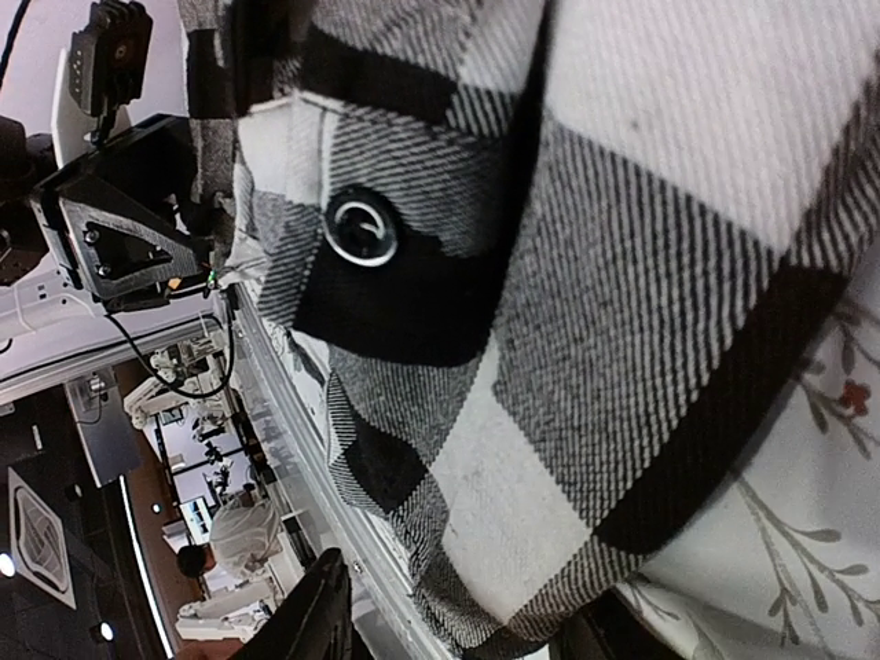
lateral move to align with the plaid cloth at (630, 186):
right: 1.6 centimeters
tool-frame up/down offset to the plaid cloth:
up: 8.2 centimeters
